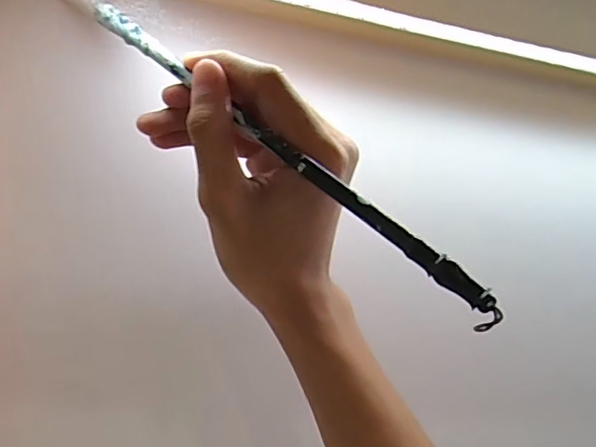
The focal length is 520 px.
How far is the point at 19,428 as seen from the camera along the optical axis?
318 millimetres

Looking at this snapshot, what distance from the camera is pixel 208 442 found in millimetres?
352

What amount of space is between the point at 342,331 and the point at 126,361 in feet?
0.489

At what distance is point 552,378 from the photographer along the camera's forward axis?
1098 mm

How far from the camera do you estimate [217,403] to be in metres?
0.352

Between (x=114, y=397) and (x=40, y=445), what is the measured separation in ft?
0.174

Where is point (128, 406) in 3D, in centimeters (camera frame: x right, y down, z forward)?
(-10.9, 11.8, 33.5)

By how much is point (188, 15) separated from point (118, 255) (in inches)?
5.88

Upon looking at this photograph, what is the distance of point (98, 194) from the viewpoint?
31.5cm

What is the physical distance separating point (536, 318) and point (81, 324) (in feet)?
2.944

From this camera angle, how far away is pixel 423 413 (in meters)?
1.424

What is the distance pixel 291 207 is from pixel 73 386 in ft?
0.643

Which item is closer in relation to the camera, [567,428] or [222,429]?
[222,429]

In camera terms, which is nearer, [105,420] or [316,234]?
[316,234]

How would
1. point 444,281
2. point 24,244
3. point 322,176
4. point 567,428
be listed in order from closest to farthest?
point 444,281, point 322,176, point 24,244, point 567,428

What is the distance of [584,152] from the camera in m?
0.511

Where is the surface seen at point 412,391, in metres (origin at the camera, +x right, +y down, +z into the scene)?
(0.310, 0.455, 1.438)

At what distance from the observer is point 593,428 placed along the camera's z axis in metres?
1.096

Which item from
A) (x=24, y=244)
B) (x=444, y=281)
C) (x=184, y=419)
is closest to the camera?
(x=444, y=281)

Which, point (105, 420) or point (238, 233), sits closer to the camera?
point (238, 233)

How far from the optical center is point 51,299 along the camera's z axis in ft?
1.035

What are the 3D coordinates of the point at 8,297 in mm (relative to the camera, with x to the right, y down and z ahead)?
(-171, 44, 305)

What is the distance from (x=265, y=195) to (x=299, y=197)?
16 mm
